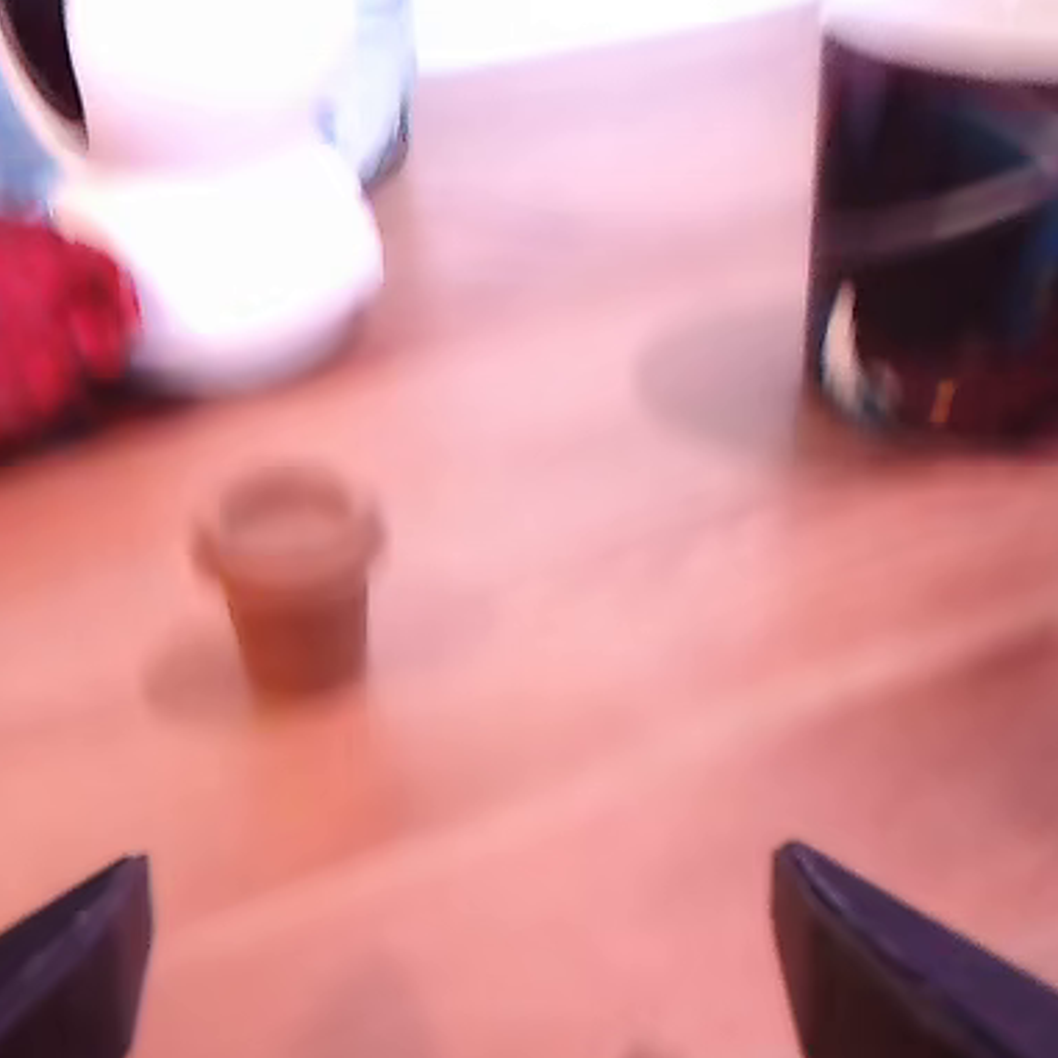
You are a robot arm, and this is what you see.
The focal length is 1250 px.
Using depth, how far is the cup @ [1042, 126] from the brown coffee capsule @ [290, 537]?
Approximately 140 millimetres
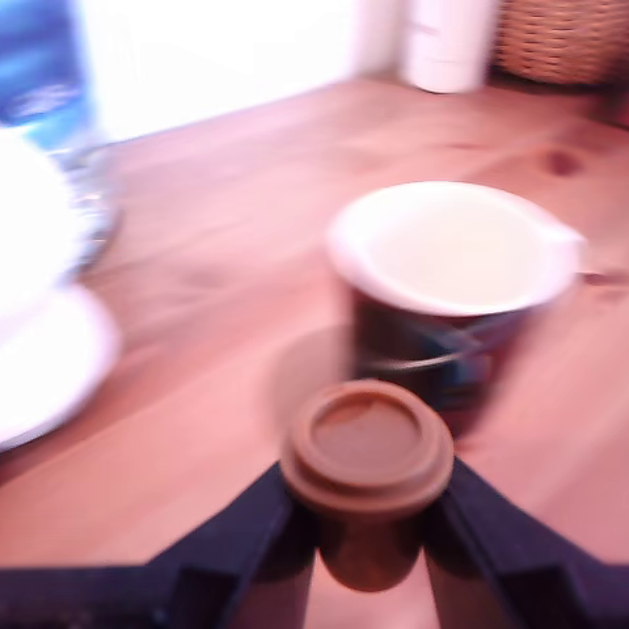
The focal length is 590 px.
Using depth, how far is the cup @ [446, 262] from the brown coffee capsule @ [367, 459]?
Approximately 165 millimetres
